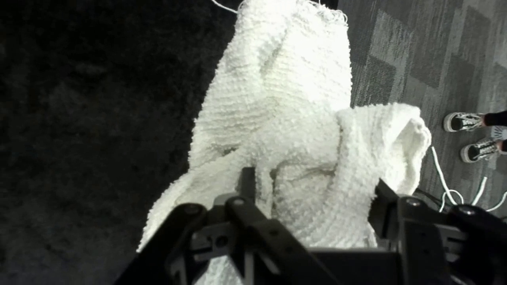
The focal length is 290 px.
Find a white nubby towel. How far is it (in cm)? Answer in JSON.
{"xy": [304, 79], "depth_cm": 20.7}
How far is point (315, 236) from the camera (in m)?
0.145
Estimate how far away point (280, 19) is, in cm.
18.4
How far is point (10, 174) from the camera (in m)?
0.159
